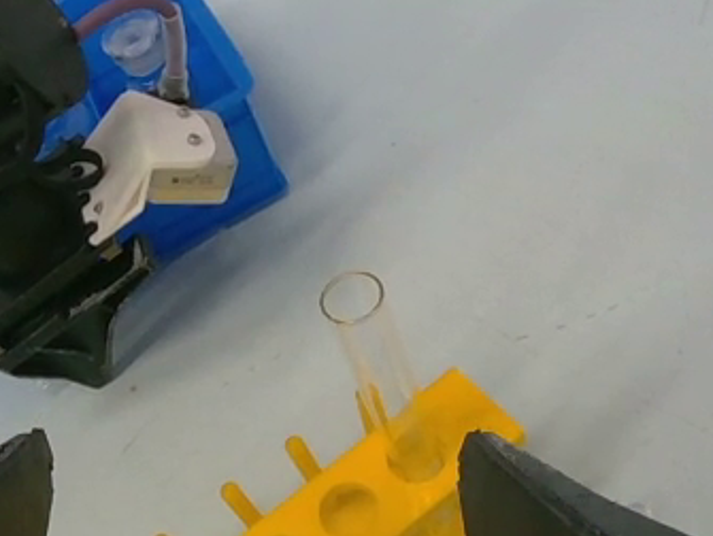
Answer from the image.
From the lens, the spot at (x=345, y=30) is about 61.6 cm away.
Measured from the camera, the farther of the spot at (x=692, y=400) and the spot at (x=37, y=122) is the spot at (x=692, y=400).
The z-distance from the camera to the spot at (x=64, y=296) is 39.5 cm.
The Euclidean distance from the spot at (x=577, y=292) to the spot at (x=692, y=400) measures 7.9 cm.
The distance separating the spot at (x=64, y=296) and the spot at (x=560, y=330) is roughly 24.6 cm.
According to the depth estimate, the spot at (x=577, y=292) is 43.9 cm from the camera.
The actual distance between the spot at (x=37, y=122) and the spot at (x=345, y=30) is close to 34.4 cm.
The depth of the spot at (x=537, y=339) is 42.7 cm.
